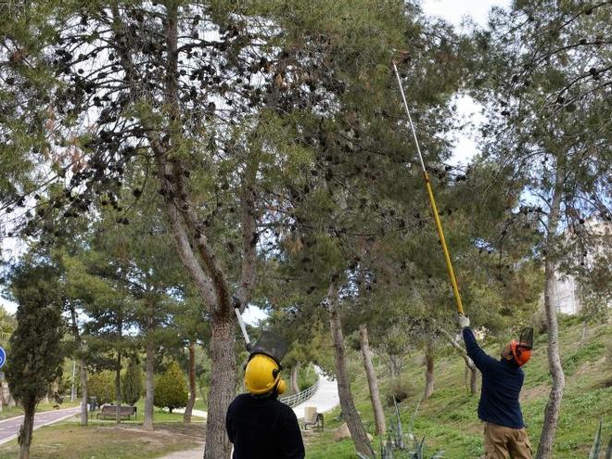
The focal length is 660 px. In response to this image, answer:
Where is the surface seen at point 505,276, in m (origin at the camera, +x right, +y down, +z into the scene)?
(4.02, 0.95, 13.14)

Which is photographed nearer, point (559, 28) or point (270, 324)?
point (559, 28)

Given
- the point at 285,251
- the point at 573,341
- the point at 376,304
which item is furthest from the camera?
the point at 573,341

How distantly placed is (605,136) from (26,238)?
23.8 feet

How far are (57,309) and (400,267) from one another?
1132 cm

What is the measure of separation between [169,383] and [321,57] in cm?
3900

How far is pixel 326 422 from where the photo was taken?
115 ft

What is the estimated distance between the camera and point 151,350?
88.6 ft

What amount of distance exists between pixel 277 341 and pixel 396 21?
443cm

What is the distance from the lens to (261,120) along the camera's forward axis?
23.1ft

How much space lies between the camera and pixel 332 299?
47.9 ft

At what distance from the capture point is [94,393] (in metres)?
55.4

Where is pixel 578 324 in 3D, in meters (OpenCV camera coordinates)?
(13.60, 4.73, 32.50)

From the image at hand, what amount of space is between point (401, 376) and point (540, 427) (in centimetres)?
2146

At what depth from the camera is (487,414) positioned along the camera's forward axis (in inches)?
224

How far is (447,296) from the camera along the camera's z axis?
43.8ft

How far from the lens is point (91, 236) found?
39.1 ft

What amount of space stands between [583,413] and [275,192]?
11.2m

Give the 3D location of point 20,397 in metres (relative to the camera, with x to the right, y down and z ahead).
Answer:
(-7.71, 4.54, 18.22)

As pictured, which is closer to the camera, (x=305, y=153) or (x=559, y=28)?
(x=305, y=153)

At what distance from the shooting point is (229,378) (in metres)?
9.13

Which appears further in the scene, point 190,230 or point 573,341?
point 573,341

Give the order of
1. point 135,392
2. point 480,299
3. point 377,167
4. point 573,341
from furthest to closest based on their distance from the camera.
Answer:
point 135,392
point 573,341
point 480,299
point 377,167
